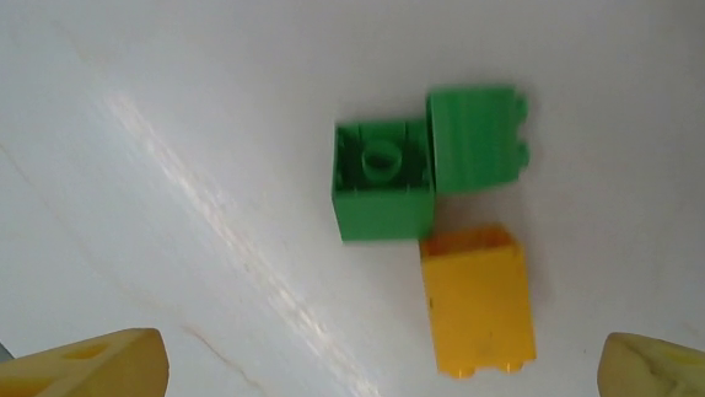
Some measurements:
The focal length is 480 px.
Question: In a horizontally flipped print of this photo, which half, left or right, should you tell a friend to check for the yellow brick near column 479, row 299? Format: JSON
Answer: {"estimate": "left"}

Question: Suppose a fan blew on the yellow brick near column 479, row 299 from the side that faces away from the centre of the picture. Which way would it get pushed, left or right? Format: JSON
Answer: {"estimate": "left"}

